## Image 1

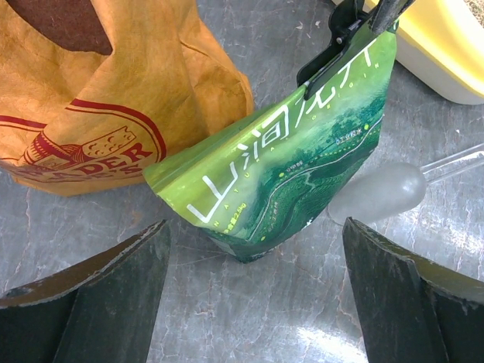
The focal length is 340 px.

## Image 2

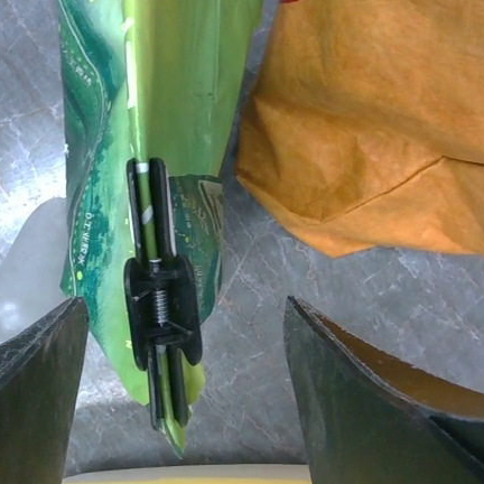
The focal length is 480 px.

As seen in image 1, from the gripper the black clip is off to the right.
